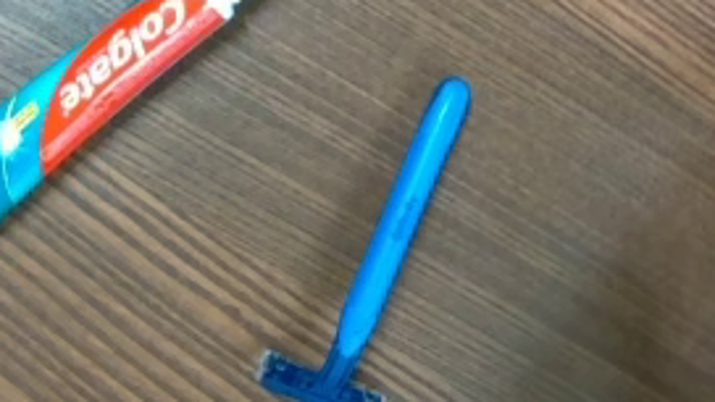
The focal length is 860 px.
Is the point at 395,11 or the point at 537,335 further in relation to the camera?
the point at 537,335

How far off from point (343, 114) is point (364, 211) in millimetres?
32

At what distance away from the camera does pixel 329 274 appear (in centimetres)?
27.7

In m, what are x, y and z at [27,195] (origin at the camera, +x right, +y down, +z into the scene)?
(-0.105, -0.002, 0.265)

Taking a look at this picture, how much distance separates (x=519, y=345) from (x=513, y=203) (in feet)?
0.155

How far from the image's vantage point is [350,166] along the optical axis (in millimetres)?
272

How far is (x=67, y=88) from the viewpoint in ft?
0.799

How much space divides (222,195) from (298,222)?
26 millimetres

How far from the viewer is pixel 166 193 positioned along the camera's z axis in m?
0.268

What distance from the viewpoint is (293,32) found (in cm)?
26.3

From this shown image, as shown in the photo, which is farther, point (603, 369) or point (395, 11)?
point (603, 369)

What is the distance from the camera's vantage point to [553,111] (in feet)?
0.900

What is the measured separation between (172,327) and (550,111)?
139 millimetres

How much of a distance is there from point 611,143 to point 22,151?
183 mm

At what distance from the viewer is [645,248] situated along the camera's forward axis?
28.4cm

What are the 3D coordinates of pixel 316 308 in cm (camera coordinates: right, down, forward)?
(-1.4, 3.5, 27.8)

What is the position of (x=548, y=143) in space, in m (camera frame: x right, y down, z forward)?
(0.060, -0.019, 0.276)

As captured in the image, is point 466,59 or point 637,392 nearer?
point 466,59

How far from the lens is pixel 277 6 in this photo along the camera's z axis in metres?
0.262

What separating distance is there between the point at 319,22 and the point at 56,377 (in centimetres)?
14.4

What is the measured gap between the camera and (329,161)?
27.1 centimetres
